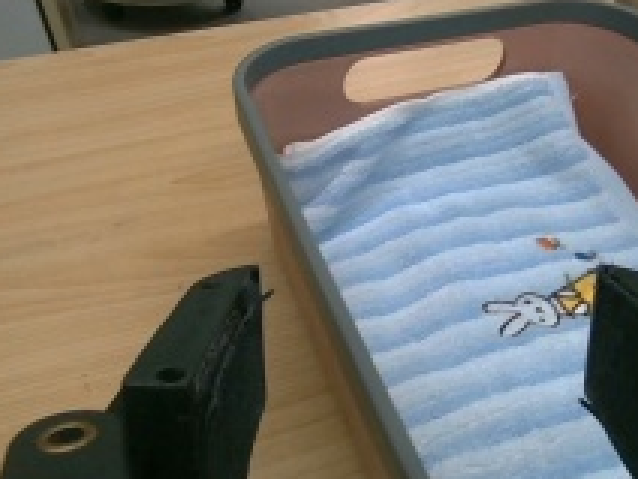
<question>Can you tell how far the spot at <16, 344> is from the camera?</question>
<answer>28.3 centimeters.</answer>
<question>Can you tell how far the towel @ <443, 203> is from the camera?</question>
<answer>30.2 centimeters.</answer>
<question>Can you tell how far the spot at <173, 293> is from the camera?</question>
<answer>30.0 centimeters.</answer>
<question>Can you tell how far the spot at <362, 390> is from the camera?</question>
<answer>15.4 centimeters.</answer>
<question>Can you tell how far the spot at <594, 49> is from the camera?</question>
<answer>31.7 centimeters.</answer>
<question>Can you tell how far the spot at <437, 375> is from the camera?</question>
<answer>23.2 centimeters.</answer>
